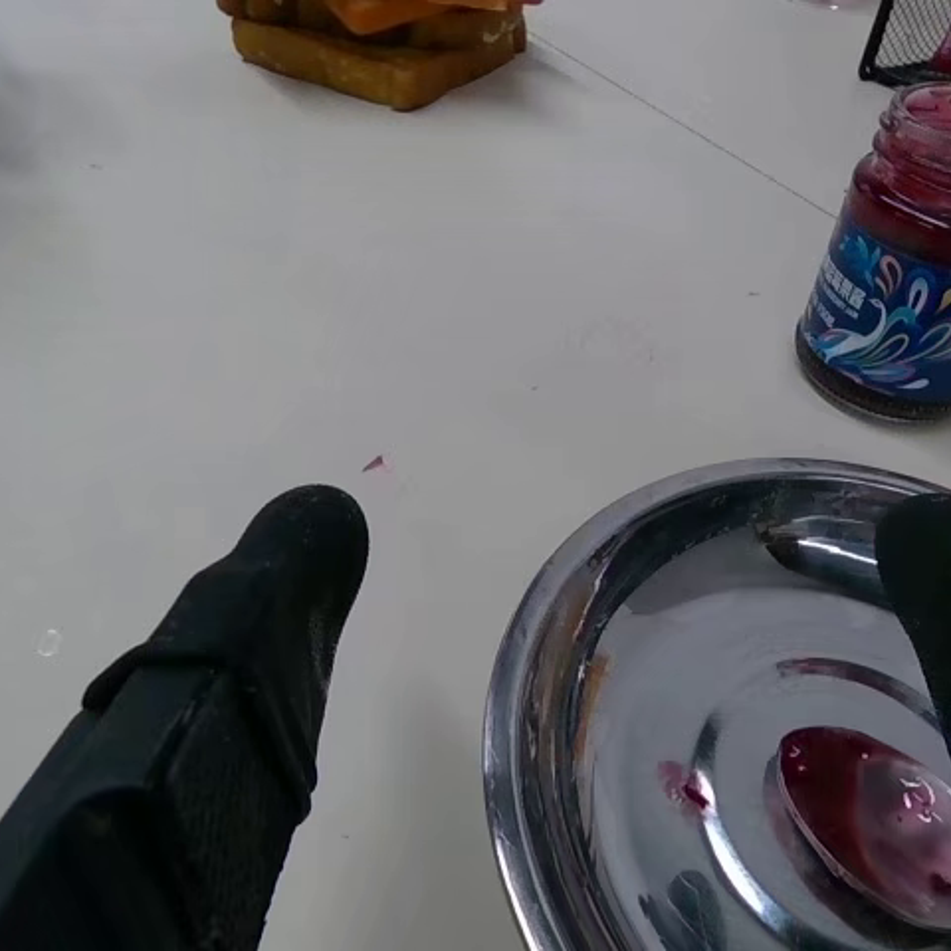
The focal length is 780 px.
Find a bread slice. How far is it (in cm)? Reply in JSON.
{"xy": [399, 78], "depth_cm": 36.1}
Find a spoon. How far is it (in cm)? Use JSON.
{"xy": [886, 827], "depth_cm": 14.2}
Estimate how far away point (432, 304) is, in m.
0.254
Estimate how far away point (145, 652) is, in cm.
6.6
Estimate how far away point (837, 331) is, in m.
0.226
